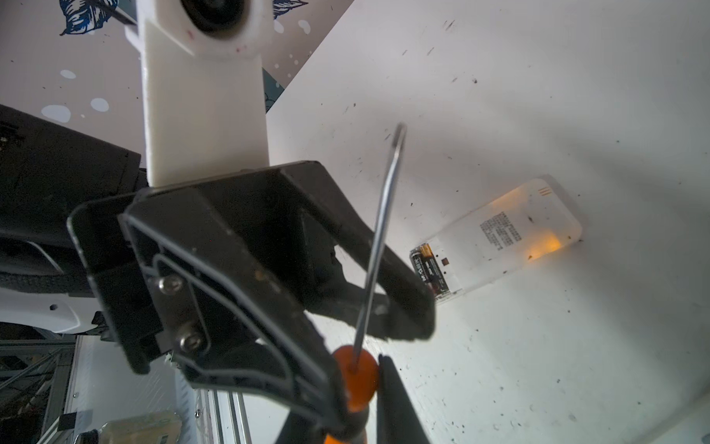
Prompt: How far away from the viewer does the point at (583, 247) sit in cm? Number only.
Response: 19.7

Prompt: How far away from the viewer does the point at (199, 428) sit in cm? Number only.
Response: 35.4

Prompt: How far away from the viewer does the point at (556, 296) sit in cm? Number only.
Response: 19.7

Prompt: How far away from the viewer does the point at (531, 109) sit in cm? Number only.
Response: 24.5

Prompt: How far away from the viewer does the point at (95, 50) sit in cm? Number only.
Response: 40.5

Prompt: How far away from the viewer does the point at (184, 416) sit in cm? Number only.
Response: 37.6

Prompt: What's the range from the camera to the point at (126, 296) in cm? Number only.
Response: 9.9

